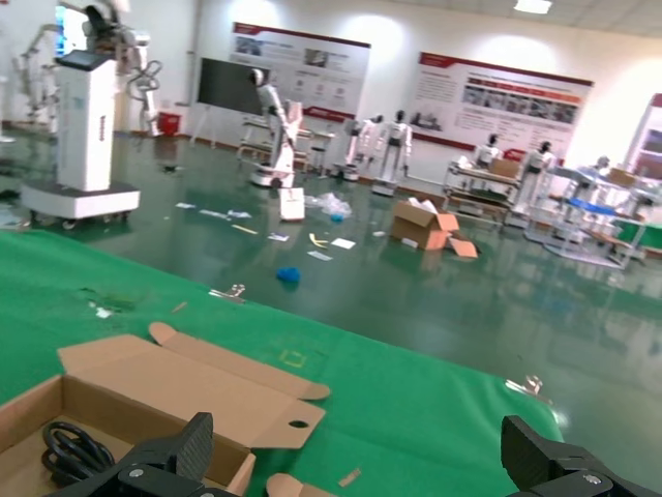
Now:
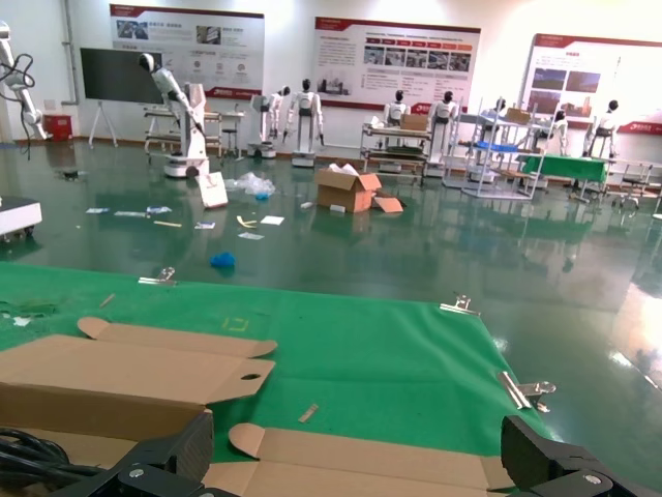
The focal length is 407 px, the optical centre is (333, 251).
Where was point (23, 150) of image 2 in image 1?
[136, 142]
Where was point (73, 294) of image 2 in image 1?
[151, 295]
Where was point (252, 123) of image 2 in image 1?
[341, 145]
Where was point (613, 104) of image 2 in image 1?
out of view
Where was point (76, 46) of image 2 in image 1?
[198, 55]
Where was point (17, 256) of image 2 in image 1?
[111, 235]
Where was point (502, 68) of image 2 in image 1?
[610, 125]
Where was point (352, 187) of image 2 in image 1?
[428, 225]
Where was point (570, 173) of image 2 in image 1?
out of view
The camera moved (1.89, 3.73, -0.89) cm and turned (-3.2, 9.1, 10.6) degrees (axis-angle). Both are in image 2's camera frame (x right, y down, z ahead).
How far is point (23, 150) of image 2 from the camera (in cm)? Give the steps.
Same point in image 1: (136, 142)
Lens distortion: small
With the camera's turn undone = (136, 142) rotated by (3.2, -9.1, -10.6) degrees = (23, 154)
Disparity in y = 154 - 150 = 4 px, too small to triangulate
Estimated depth ≈ 581.7 cm
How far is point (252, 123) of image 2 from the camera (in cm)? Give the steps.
Same point in image 1: (341, 145)
Lens distortion: small
With the camera's turn undone = (341, 145) rotated by (3.2, -9.1, -10.6) degrees = (253, 125)
Disparity in y = 125 - 123 = 2 px, too small to triangulate
Estimated depth ≈ 632.3 cm
